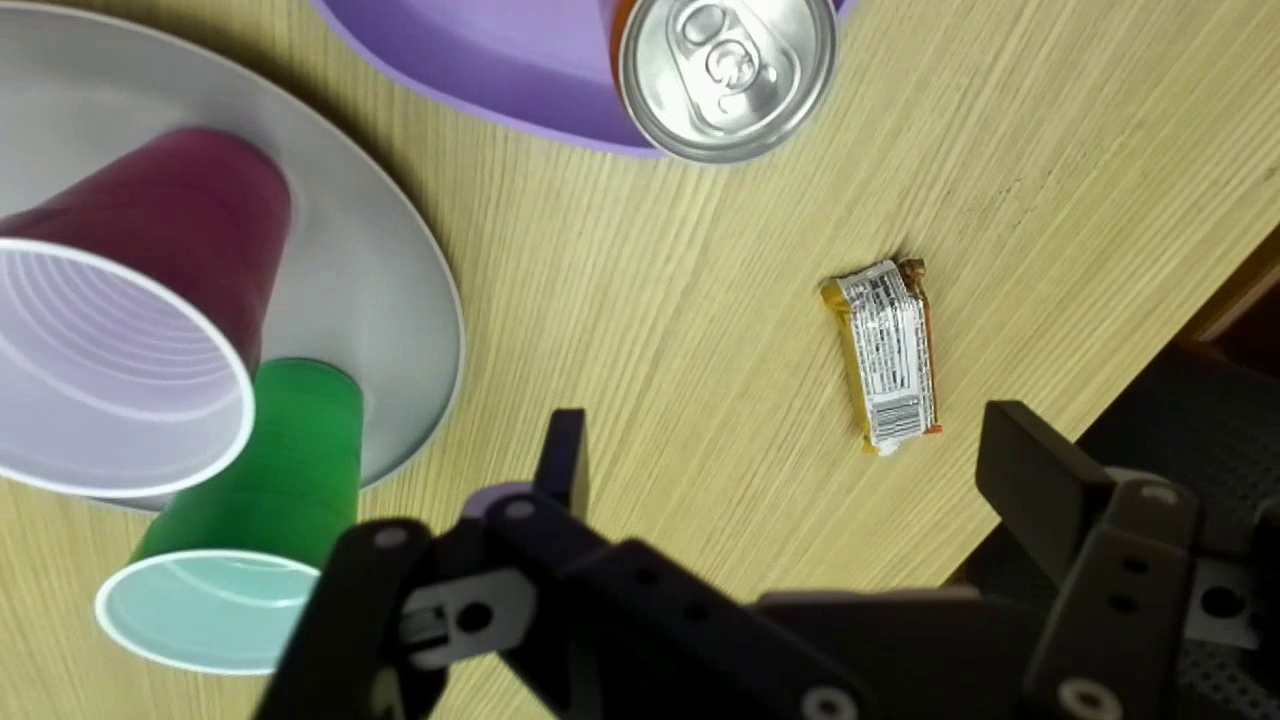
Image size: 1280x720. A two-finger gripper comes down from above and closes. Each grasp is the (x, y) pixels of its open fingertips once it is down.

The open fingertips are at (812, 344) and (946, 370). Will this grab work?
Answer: Yes

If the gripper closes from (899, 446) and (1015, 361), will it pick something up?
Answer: No

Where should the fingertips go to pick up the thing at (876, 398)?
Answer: [[826, 378], [941, 340]]

